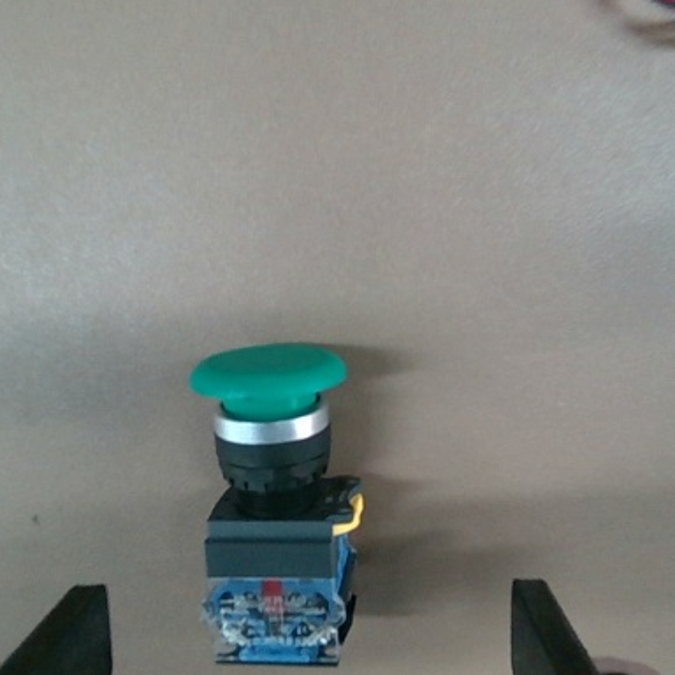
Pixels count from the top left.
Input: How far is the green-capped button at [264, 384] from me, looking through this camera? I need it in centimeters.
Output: About 16.1 centimeters.
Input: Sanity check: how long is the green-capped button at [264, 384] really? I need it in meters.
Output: About 0.036 meters.
